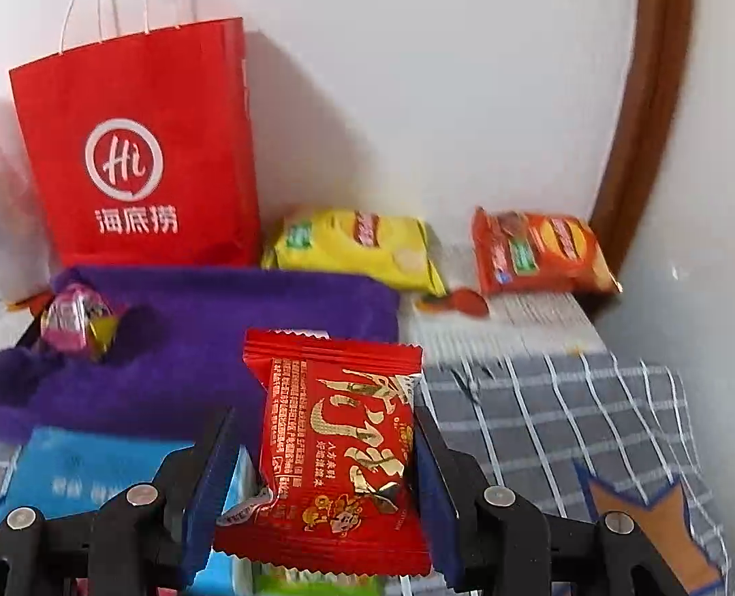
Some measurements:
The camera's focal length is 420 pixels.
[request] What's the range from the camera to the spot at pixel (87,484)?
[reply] Around 0.181 m.
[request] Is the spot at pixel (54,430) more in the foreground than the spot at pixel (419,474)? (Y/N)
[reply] N.
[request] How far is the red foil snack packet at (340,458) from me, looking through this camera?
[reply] Around 0.094 m.
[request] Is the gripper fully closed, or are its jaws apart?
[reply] Its jaws are apart, around a packet.
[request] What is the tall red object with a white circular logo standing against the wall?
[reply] It is a red paper carrier bag.
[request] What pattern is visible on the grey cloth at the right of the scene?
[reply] A white-lined check pattern.
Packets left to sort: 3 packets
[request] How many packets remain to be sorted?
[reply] 3 packets
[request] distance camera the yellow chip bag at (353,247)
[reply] Around 0.436 m.
